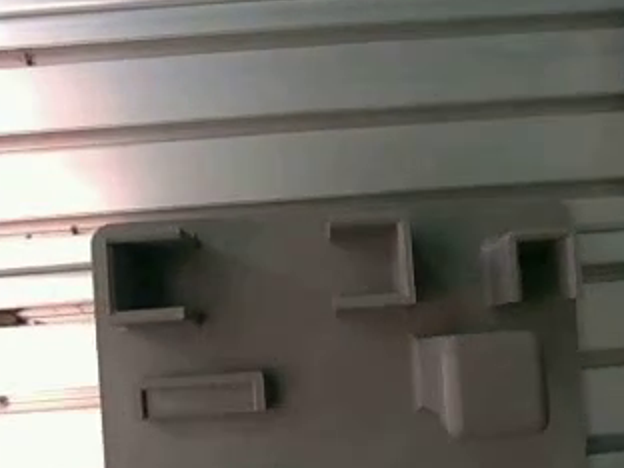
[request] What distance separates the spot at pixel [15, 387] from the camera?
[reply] 36.2 cm
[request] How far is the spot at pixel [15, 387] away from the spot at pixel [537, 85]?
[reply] 27.8 cm
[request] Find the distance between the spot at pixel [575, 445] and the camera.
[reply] 34.8 cm
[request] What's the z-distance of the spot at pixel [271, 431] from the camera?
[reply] 34.9 cm
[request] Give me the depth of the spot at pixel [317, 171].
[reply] 37.2 cm
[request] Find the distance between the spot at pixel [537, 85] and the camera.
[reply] 37.6 cm
